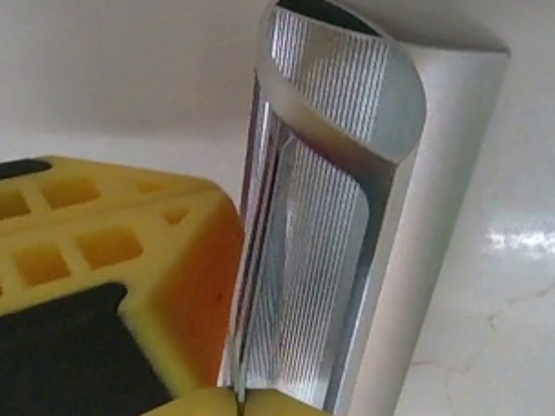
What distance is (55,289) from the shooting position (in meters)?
0.108

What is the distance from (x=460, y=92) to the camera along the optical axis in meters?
0.130

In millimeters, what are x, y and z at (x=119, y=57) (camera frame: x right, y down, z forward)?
(-39, -37, 175)

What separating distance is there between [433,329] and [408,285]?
16 mm

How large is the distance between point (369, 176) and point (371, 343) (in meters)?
0.054

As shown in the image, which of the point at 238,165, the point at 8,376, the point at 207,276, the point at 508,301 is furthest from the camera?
the point at 238,165

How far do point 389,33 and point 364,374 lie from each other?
0.258 ft

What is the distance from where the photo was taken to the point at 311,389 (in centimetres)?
14.6

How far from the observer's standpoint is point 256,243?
13.6cm

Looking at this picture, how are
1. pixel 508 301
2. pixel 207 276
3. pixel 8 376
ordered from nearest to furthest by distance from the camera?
pixel 8 376 → pixel 207 276 → pixel 508 301

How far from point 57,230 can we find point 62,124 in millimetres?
88

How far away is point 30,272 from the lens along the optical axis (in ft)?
0.374

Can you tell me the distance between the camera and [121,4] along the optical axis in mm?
166

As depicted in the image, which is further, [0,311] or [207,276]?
[207,276]

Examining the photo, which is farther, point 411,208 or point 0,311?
point 411,208

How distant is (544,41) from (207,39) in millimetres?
71

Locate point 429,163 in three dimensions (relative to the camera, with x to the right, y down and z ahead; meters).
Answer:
(0.029, -0.009, 0.138)

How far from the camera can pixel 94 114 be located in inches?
7.50

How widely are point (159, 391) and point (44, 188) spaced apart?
0.149 ft

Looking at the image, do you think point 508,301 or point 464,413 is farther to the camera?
point 464,413

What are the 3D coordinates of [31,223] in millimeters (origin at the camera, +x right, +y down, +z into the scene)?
(-42, 3, 122)

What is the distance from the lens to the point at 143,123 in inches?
7.16

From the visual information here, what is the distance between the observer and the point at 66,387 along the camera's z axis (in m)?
0.105
